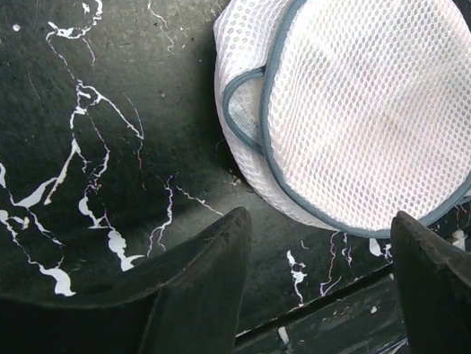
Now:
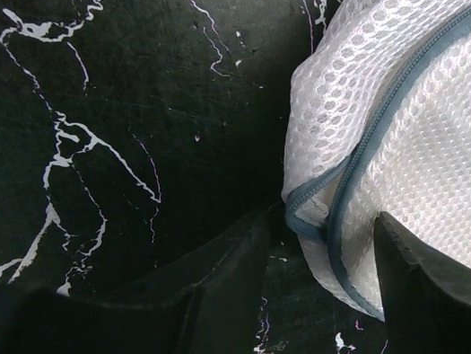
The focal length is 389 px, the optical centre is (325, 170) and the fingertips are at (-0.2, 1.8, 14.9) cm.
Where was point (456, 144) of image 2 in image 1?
[331, 71]
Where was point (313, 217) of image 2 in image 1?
[245, 125]
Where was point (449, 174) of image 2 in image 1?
[335, 97]
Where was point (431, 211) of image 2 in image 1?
[332, 128]
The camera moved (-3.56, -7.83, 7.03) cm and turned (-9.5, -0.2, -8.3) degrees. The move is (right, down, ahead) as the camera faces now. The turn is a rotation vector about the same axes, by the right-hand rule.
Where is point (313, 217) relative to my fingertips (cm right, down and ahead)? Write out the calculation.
Same point in image 1: (245, 125)
Lens distortion: small
With the camera's turn undone = (245, 125) rotated by (9.5, 0.2, 8.3) degrees = (256, 46)
Parallax in y = 46 − 217 = -171 px
Pixels from centre = 46 − 170 = -124 px
Depth = (focal length × move down − pixels from centre × move ahead) / parallax = (389 × (-7.83) − (-124) × 7.03) / (-171) = (-3045.87 − (-871.72)) / (-171) = -2174.15 / (-171) = 12.7 cm
Right of the camera = (x − centre x) × depth / focal length = (313 − 325) × 12.7 / 389 = -0.4 cm
Down from the camera = (y − centre y) × depth / focal length = (217 − 170) × 12.7 / 389 = 1.5 cm
From the fingertips = (right, down, depth) − fingertips = (-0.4, 1.5, 12.7) − (-0.2, 1.8, 14.9) = (-0.2, -0.3, -2.2) cm
Between the fingers? no
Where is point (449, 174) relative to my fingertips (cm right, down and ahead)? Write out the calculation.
Same point in image 1: (335, 97)
Lens distortion: small
With the camera's turn undone = (335, 97) rotated by (9.5, 0.2, 8.3) degrees = (353, 30)
Parallax in y = 30 − 174 = -144 px
Pixels from centre = 30 − 170 = -140 px
Depth = (focal length × move down − pixels from centre × move ahead) / parallax = (389 × (-7.83) − (-140) × 7.03) / (-144) = (-3045.87 − (-984.2)) / (-144) = -2061.67 / (-144) = 14.3 cm
Right of the camera = (x − centre x) × depth / focal length = (449 − 325) × 14.3 / 389 = 4.6 cm
Down from the camera = (y − centre y) × depth / focal length = (174 − 170) × 14.3 / 389 = 0.1 cm
From the fingertips = (right, down, depth) − fingertips = (4.6, 0.1, 14.3) − (-0.2, 1.8, 14.9) = (4.8, -1.7, -0.6) cm
Between the fingers? maybe
